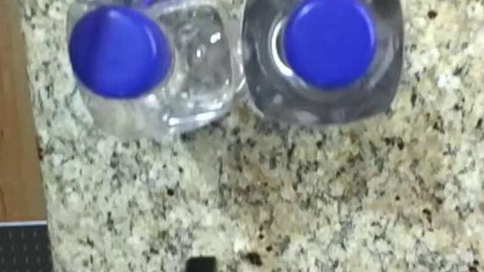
> Width across the blue cap at x=121, y=55, please. Tell me briefly.
Edge to edge, the blue cap at x=121, y=55 spans 0.032 meters.
